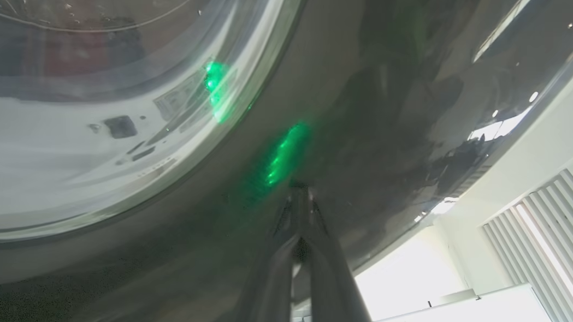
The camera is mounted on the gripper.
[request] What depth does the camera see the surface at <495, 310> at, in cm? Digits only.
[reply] 125
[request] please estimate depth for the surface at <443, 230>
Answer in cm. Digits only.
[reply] 267
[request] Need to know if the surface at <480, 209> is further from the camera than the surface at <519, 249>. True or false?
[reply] true
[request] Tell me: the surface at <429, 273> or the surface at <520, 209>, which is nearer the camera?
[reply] surface at <520, 209>
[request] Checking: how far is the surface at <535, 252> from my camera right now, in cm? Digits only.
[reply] 180
